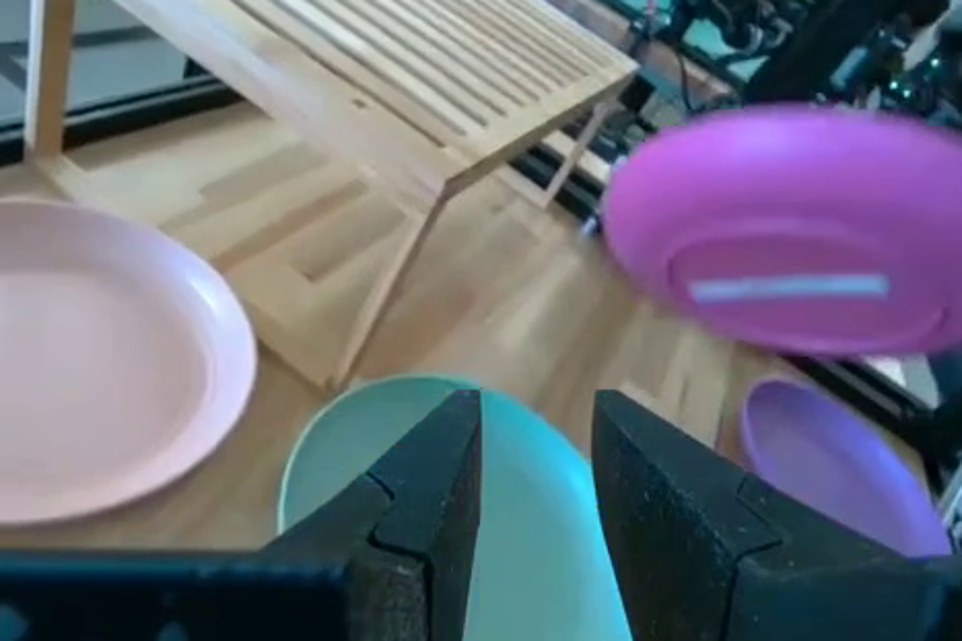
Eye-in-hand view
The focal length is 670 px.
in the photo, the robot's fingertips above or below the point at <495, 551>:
Above.
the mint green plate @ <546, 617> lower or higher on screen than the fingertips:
Lower.
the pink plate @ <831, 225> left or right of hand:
Right.
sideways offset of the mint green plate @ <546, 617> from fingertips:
Right by 2 cm.
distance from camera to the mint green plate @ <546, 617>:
36 cm.
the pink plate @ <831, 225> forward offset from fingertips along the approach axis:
14 cm.
